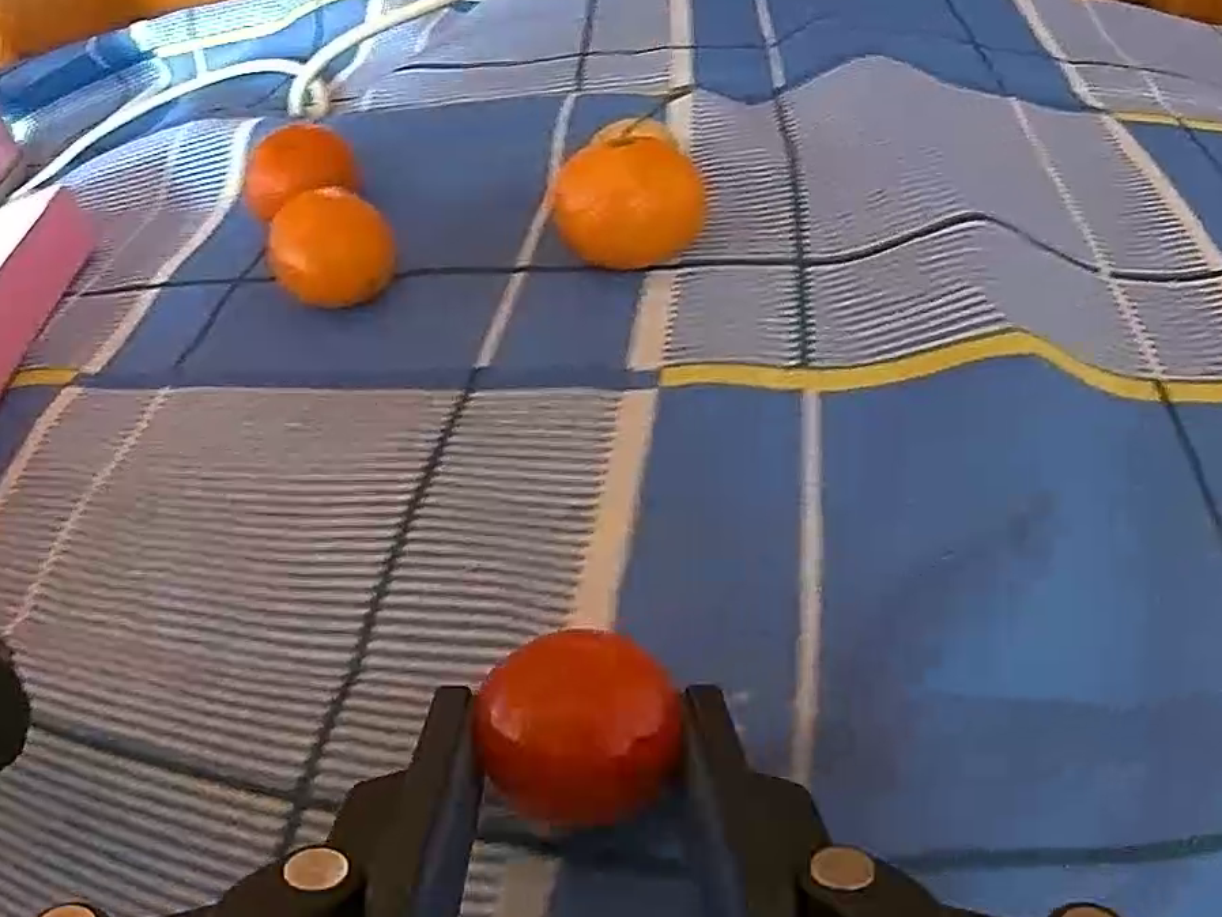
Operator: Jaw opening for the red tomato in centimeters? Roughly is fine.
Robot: approx. 3 centimetres
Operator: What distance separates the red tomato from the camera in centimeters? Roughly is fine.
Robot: approx. 11 centimetres
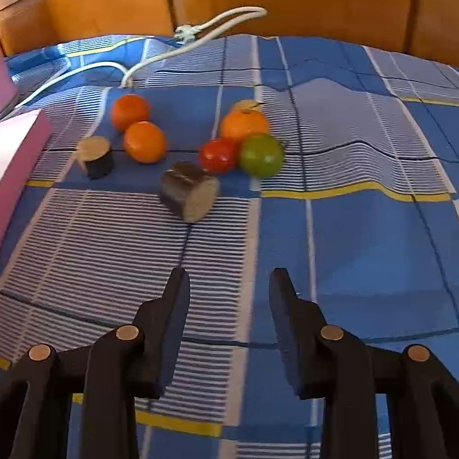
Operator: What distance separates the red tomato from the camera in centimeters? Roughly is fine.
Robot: approx. 22 centimetres
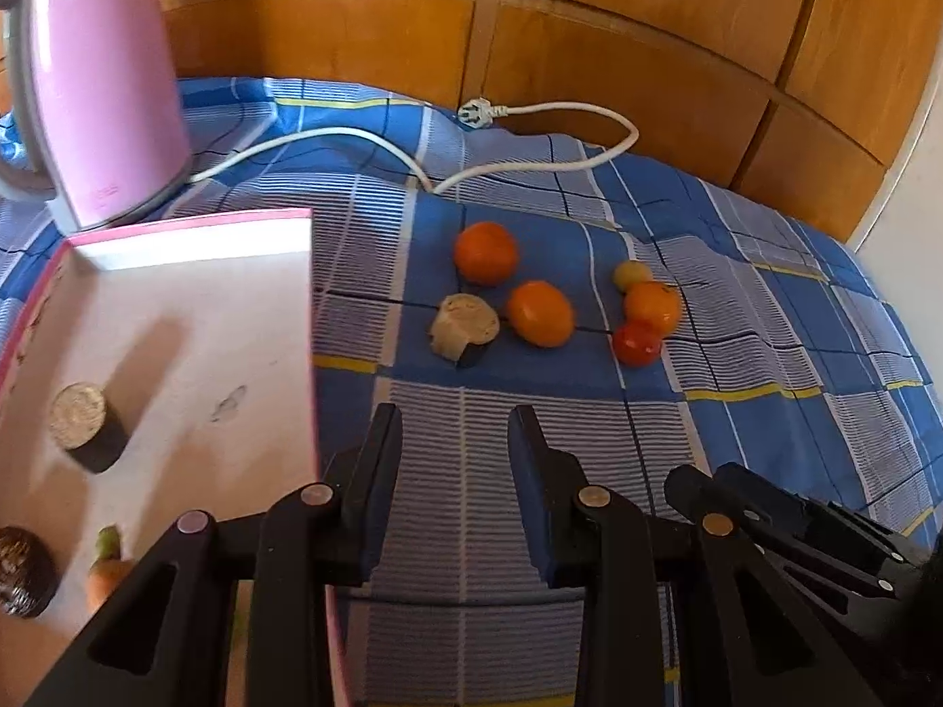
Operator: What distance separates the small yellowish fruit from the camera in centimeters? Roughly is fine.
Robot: approx. 27 centimetres
